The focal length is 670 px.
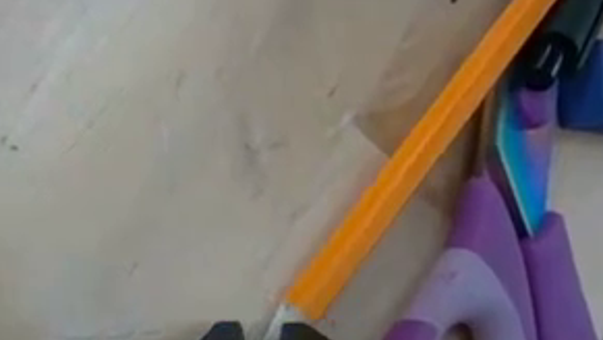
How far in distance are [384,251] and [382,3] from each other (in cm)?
5.1

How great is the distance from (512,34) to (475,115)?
0.017 m

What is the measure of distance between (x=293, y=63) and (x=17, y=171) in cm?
5.5

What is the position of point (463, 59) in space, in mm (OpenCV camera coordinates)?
(33, -23, 152)

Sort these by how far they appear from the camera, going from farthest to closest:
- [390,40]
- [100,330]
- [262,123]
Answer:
[390,40] → [262,123] → [100,330]

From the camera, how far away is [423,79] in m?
0.145

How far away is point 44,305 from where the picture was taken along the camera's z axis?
94 millimetres

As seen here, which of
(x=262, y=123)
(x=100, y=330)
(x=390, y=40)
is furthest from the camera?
(x=390, y=40)

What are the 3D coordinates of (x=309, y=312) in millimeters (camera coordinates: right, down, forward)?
(1, 24, 113)

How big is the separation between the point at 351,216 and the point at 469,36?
0.054 metres

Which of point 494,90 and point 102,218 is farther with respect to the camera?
point 494,90

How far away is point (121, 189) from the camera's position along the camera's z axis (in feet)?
0.344

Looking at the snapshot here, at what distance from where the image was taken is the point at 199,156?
0.372ft

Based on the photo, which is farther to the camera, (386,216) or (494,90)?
(494,90)

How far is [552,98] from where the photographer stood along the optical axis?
150 mm

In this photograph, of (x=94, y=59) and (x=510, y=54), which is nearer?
(x=94, y=59)

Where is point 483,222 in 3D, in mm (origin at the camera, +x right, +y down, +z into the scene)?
(33, 10, 132)

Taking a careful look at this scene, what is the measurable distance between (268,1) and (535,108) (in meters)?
0.059

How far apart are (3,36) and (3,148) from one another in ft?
0.059

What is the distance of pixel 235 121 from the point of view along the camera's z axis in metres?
0.119

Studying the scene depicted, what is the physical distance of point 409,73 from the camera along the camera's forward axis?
14.3 centimetres

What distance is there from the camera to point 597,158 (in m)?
0.168

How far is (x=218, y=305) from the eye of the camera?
0.109 m
